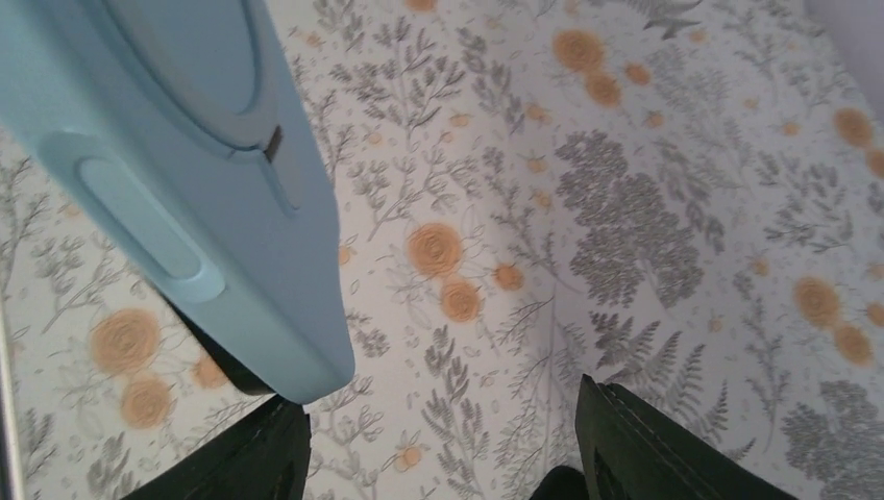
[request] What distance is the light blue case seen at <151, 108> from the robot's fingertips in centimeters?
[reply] 7.6cm
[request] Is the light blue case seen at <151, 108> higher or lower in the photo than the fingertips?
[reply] higher
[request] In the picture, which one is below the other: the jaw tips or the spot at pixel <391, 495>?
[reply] the spot at pixel <391, 495>
